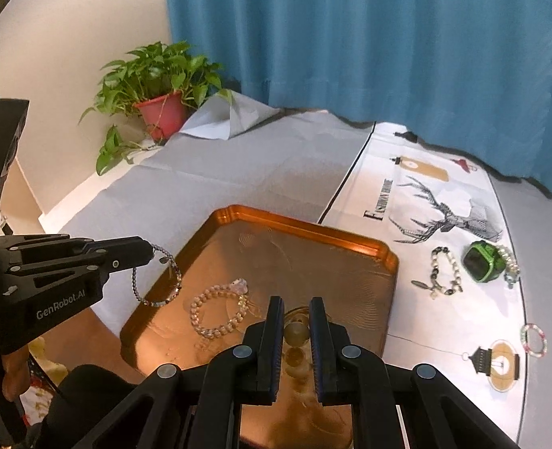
Input: which is deeper the spot at pixel column 350, row 97 or the spot at pixel column 224, row 311
Output: The spot at pixel column 350, row 97.
Input: Depth check: which is nearer the camera, the spot at pixel column 183, row 359 or the spot at pixel column 211, row 61?
Output: The spot at pixel column 183, row 359.
Input: Tell me how far into the scene the spot at pixel column 256, row 296 sits, measured from the camera.
Output: Roughly 26.2 cm.
Input: What distance is there between the spot at pixel column 282, row 160 and the spot at pixel column 251, row 184?
Output: Roughly 10.3 cm.
Input: How much distance separates the camera from the spot at pixel column 251, row 184?
Output: Roughly 43.0 cm.
Input: Where along the depth axis is the spot at pixel column 282, row 160, counting from the camera?
Output: Roughly 49.3 cm.
